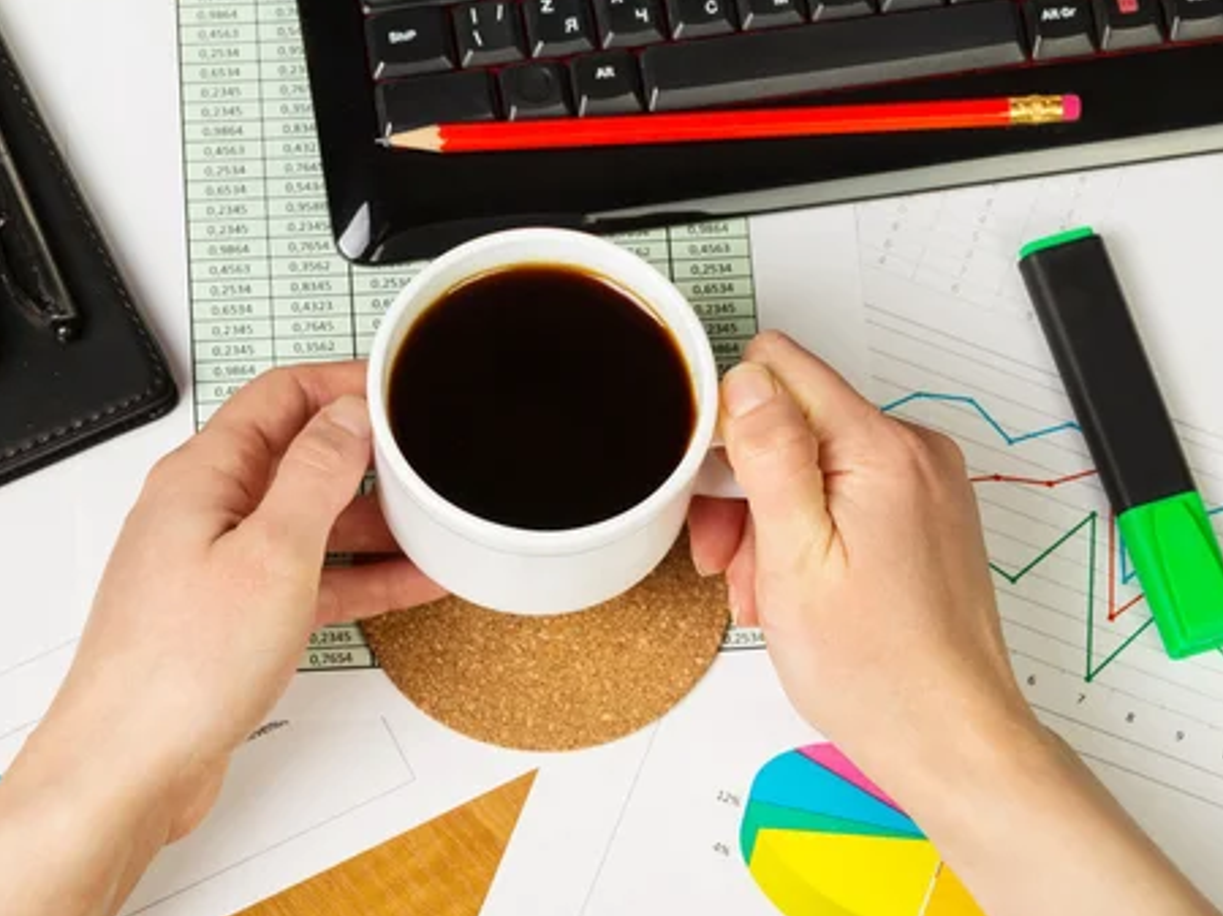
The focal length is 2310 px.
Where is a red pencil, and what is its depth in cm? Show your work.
Pixel: (740, 123)
Opposite edges: (387, 139), (1077, 107)
Span in pixels = √((1077 - 387)² + (139 - 107)²) = 691 px
Actual span ≈ 19.0 cm
Distance = focal length · actual span / span in pixels = 2310 · 19.0 / 691 = 63.5 cm
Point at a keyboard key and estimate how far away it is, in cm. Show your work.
Pixel: (832, 55)
Opposite edges: (645, 82), (1017, 31)
Span in pixels = √((1017 - 645)² + (82 - 31)²) = 375 px
Actual span ≈ 10.3 cm
Distance = focal length · actual span / span in pixels = 2310 · 10.3 / 375 = 63.4 cm
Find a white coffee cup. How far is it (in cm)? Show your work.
Pixel: (523, 550)
Opposite edges: (528, 612), (561, 232)
Span in pixels = √((561 - 528)² + (612 - 232)²) = 381 px
Actual span ≈ 9.1 cm
Distance = focal length · actual span / span in pixels = 2310 · 9.1 / 381 = 55.2 cm
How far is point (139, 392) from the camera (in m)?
0.634
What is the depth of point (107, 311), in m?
0.639
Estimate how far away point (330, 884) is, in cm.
61.8
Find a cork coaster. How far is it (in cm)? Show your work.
Pixel: (558, 661)
Opposite edges: (392, 680), (724, 637)
Span in pixels = √((724 - 392)² + (680 - 637)²) = 335 px
Actual span ≈ 9.2 cm
Distance = focal length · actual span / span in pixels = 2310 · 9.2 / 335 = 63.4 cm
